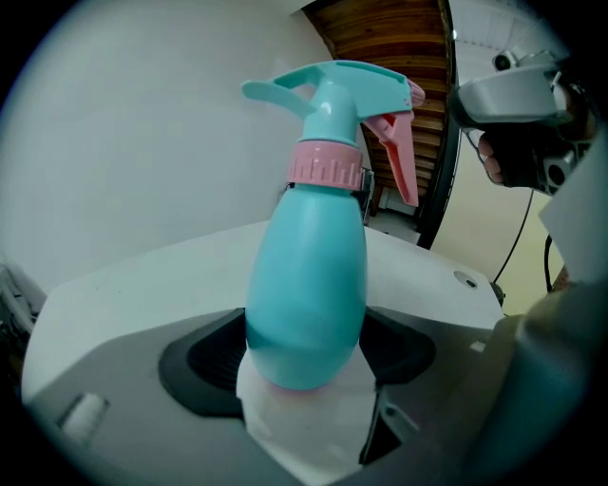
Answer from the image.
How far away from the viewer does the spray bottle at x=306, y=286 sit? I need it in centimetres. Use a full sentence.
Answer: The distance between the lens and the spray bottle at x=306, y=286 is 5.6 cm.
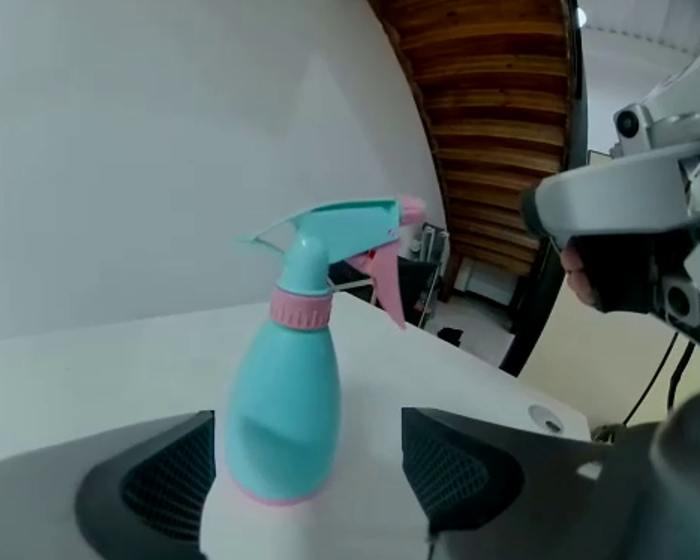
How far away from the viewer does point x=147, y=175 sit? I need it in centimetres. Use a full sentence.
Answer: The distance between the lens and point x=147, y=175 is 60.7 cm.
